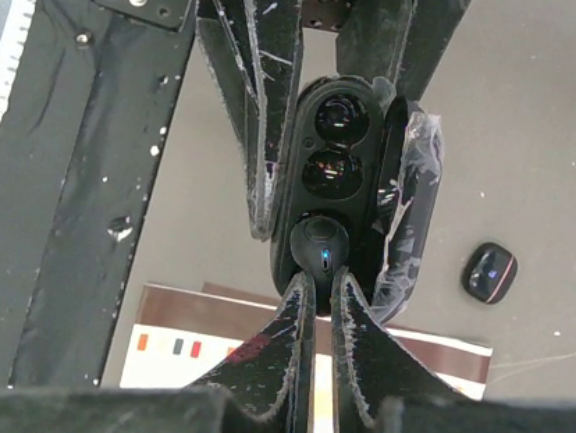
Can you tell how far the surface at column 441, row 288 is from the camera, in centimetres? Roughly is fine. about 49 centimetres
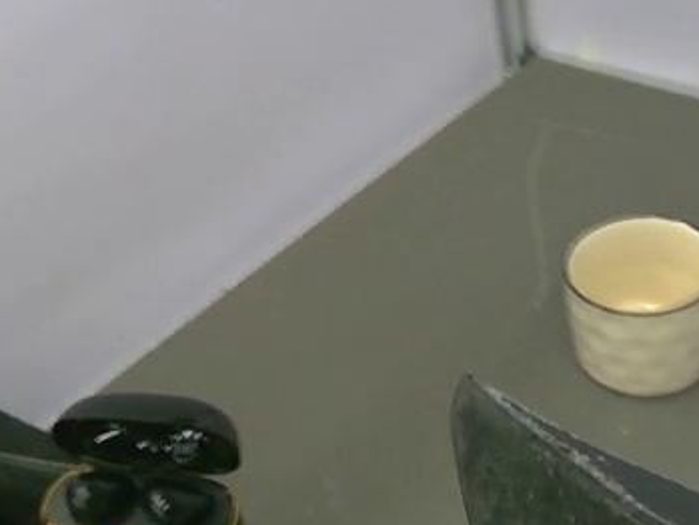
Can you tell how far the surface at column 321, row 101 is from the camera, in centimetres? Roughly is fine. about 78 centimetres
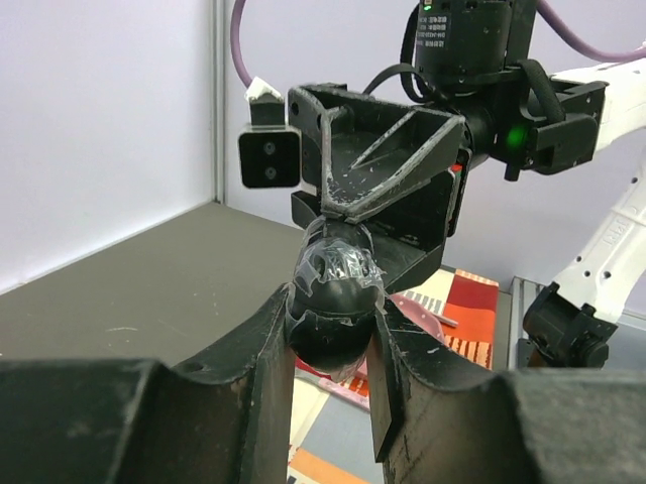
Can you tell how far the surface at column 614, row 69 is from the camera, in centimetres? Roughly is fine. about 30 centimetres
